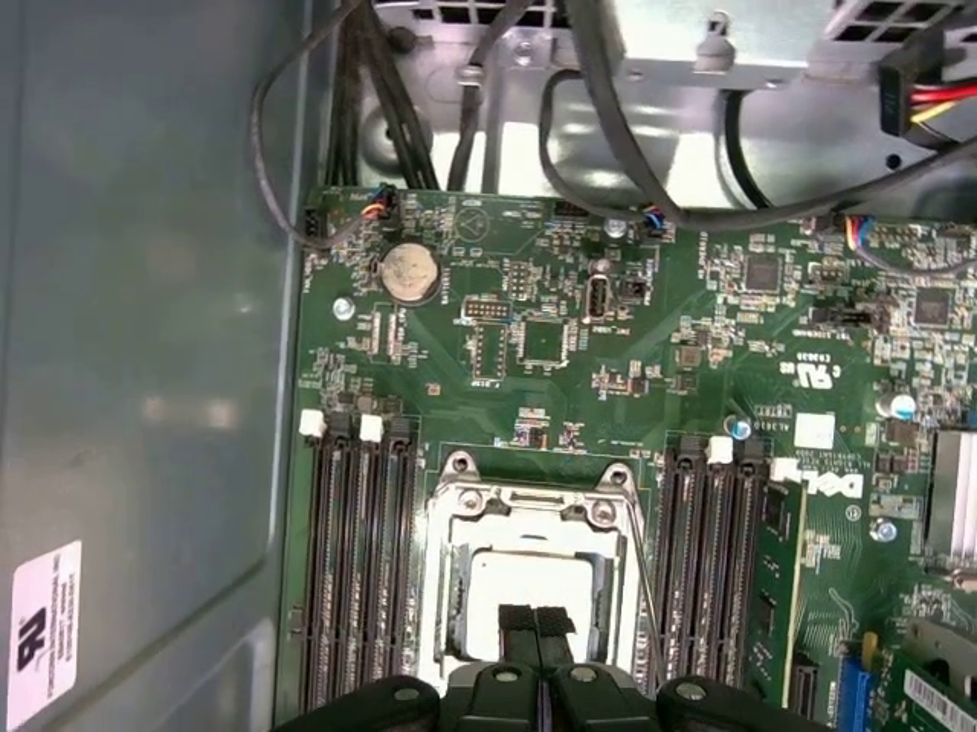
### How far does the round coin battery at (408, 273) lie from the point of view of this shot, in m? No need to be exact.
Approximately 0.21m.

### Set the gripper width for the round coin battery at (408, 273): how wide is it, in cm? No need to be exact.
Approximately 2cm.

